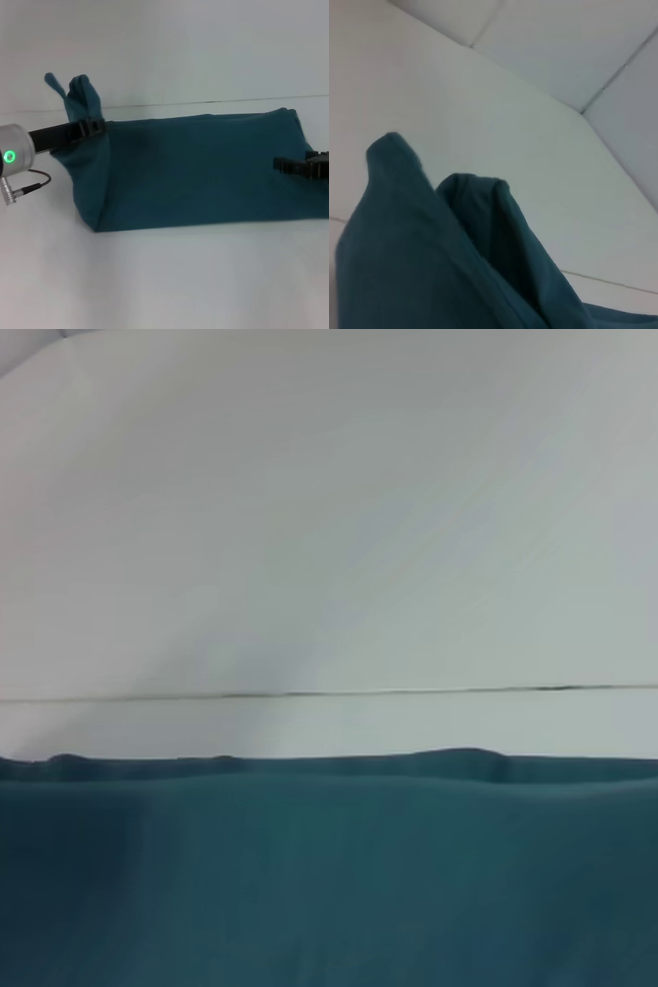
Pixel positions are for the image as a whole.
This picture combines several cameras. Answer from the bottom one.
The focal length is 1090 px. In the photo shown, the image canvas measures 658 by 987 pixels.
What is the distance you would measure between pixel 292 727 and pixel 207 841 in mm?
64

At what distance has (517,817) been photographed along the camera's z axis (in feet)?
1.123

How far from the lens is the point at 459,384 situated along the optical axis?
2.229ft

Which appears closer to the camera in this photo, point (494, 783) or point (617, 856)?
point (617, 856)

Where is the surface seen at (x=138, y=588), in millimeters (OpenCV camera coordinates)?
(-102, -37, 595)

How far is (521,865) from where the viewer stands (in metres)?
0.325

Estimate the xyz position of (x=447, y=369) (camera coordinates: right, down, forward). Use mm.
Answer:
(76, -186, 708)

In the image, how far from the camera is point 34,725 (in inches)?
20.03

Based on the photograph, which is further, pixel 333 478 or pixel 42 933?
pixel 333 478

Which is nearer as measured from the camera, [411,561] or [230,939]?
[230,939]

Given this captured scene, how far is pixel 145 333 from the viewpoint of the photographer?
41.53 inches

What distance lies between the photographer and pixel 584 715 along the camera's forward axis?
0.377m

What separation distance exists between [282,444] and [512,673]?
334 mm

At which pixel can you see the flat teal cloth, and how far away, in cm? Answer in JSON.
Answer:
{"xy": [400, 946], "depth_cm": 31.7}

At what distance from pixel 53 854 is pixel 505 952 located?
0.192 metres

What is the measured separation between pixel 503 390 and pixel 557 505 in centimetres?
16.0

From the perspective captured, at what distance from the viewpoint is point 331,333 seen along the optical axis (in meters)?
0.859

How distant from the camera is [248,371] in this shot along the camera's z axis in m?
0.852
